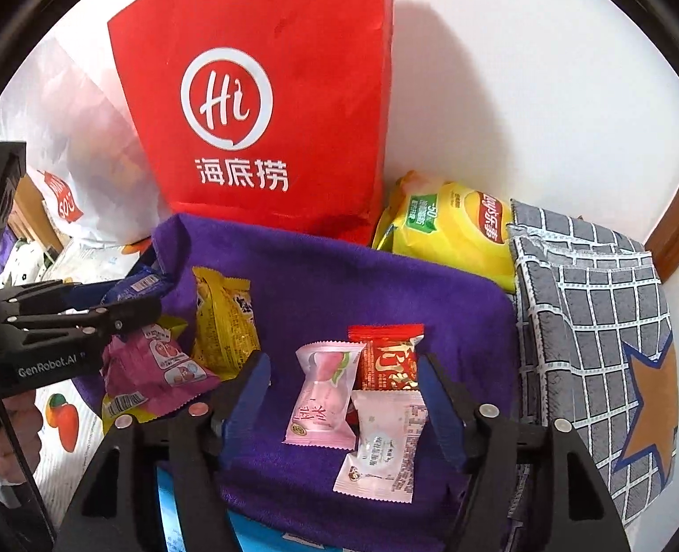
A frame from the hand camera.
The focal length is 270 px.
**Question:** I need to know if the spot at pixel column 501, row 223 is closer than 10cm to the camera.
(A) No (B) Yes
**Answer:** A

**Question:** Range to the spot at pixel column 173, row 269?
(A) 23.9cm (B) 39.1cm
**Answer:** A

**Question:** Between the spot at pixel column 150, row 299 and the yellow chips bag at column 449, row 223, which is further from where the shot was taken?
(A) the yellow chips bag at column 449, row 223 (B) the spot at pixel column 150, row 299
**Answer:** A

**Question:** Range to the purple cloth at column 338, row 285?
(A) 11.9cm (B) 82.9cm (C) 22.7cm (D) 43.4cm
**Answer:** C

